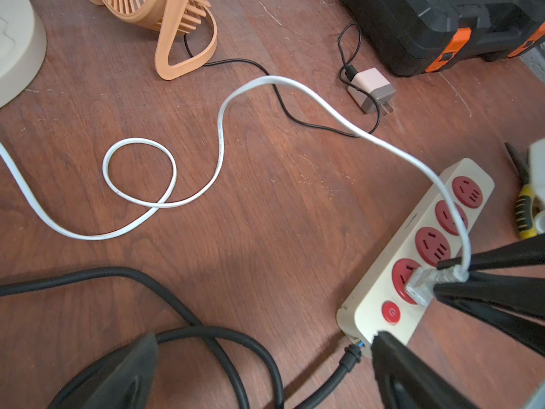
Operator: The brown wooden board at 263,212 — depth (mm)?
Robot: 216 mm.
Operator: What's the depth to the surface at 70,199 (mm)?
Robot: 180 mm.
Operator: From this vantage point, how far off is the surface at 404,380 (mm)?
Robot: 74 mm.
